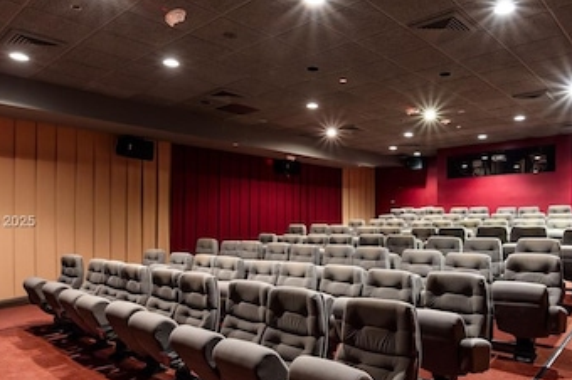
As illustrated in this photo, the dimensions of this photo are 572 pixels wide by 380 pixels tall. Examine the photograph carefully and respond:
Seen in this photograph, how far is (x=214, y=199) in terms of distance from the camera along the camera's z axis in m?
12.2

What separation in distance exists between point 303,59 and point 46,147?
5.52m

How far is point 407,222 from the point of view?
35.7ft

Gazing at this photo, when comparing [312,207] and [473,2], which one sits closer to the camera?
[473,2]

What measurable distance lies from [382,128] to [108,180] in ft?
20.7

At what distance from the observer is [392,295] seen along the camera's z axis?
3.37 m

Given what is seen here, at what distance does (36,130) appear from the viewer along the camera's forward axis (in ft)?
30.0

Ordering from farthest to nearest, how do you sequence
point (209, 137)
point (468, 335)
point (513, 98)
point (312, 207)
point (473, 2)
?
point (312, 207) > point (209, 137) > point (513, 98) > point (473, 2) > point (468, 335)

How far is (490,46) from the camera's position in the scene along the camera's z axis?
18.6 feet

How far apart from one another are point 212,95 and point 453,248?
5.20m

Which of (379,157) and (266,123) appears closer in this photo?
(266,123)

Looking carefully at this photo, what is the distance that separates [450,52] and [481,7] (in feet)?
4.38

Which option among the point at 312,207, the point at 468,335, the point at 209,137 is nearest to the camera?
the point at 468,335

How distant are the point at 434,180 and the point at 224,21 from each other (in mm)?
12369

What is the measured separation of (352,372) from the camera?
6.28 ft

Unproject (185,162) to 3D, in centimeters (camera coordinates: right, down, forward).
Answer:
(-234, -64, 1160)

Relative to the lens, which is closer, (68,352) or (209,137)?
(68,352)

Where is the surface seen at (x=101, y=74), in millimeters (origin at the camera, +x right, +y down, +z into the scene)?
(-2751, -1746, 7621)

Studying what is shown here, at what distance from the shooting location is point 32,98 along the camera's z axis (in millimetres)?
7998

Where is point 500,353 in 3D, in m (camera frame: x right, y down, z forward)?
(1.98, 1.52, 3.74)

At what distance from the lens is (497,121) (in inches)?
403

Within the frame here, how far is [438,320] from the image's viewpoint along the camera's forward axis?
8.87 ft

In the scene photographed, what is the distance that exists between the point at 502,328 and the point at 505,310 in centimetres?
18
